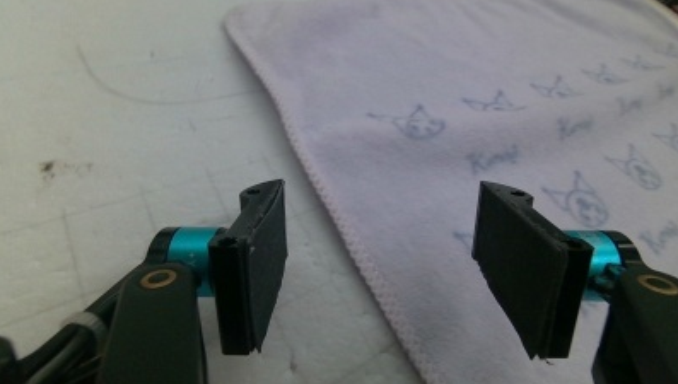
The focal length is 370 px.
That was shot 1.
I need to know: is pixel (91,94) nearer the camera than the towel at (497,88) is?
Yes.
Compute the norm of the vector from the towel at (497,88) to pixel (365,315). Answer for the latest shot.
145 mm.
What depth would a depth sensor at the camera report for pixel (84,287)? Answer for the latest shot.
93 mm.
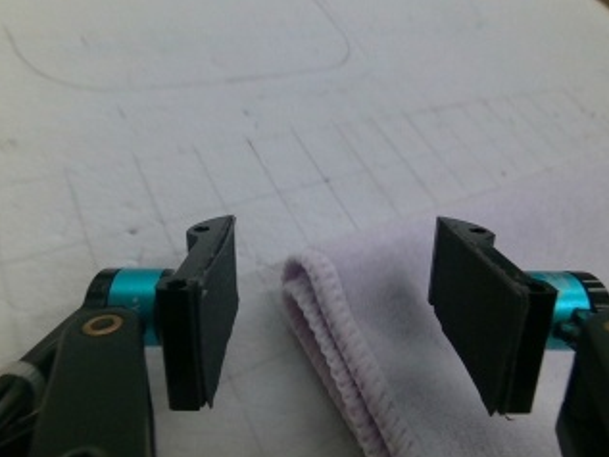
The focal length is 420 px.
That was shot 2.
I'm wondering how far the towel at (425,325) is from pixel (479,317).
27 mm.
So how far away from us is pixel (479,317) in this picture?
81 mm.
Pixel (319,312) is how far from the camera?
99 mm.
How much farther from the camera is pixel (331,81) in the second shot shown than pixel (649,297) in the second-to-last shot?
125 mm.
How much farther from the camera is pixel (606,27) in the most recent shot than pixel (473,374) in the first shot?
254 mm.
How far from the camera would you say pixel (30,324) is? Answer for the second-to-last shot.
86 mm.
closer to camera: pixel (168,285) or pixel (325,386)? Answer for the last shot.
Pixel (168,285).
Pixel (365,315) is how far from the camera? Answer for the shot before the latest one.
107 mm.
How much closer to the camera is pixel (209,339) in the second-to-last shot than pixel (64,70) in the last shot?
55 mm.
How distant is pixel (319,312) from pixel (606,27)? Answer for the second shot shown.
410 mm.
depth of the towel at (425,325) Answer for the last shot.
107 mm.
